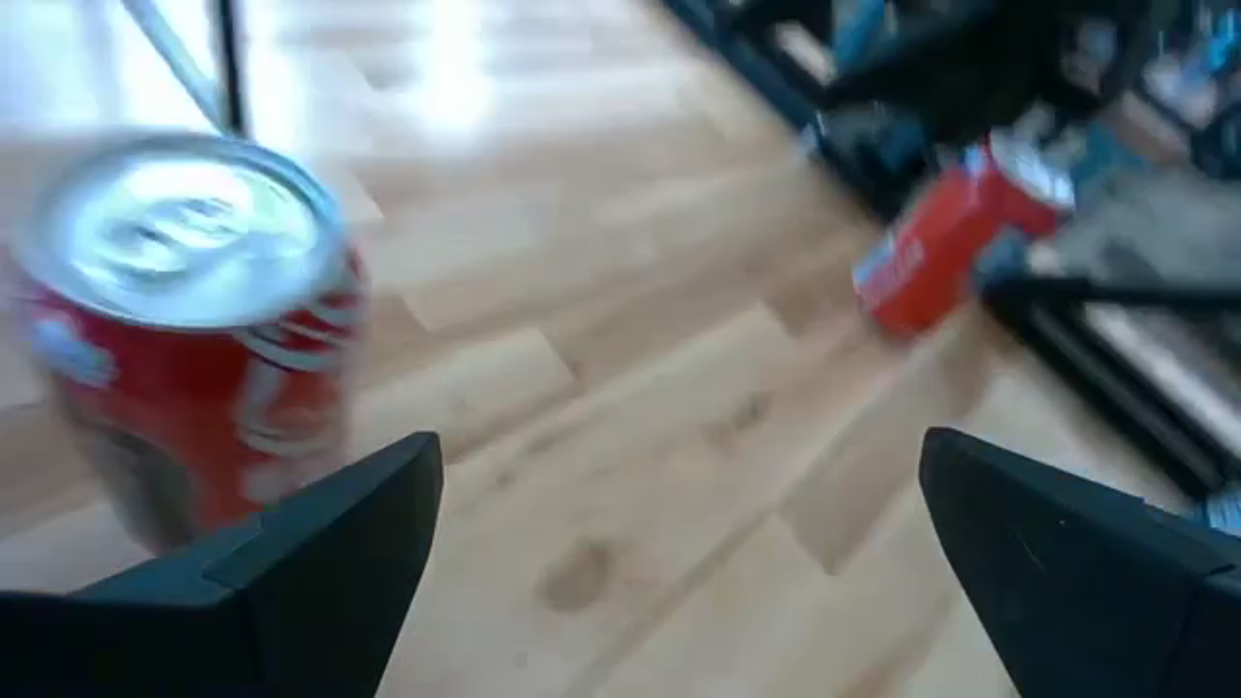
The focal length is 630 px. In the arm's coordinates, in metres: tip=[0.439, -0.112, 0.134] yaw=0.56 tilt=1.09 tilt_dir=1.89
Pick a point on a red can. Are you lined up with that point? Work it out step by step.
Red can: pixel (194, 330)
Where the gripper would land if it went straight down: (481, 656)
Gap right in the image ≈ -0.086 m
Gap up in the image ≈ 0.020 m
Image right, in the arm's axes = (cos(yaw), sin(yaw)) = (cos(0.56), sin(0.56)) = (0.847, 0.531)
Image up, in the arm's axes = (-sin(yaw), cos(yaw)) = (-0.531, 0.847)
Move = gap right × image right + gap up × image up = -0.086 × (0.847, 0.531) + 0.020 × (-0.531, 0.847) = (-0.083, -0.029) m
Target = tip + move = (0.439, -0.112) + (-0.083, -0.029) = (0.356, -0.141) m
Distance to move = √((-0.083)² + (-0.029)²) = 0.088 m
Lined up (within 0.02 m)? 0.088 ≥ 0.02, so no
